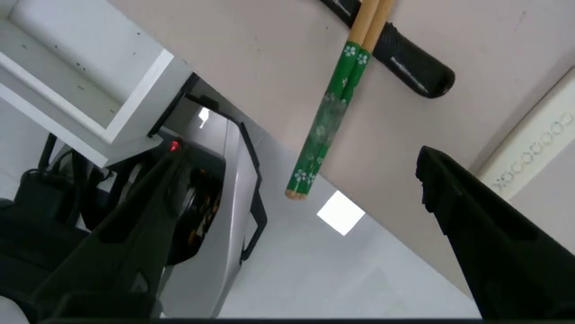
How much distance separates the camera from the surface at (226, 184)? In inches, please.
29.0

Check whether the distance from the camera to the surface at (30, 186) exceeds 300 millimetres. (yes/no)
yes

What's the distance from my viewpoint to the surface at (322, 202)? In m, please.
0.885

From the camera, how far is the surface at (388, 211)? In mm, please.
157

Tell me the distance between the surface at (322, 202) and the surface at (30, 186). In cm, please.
73.2

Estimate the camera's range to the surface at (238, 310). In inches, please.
41.4

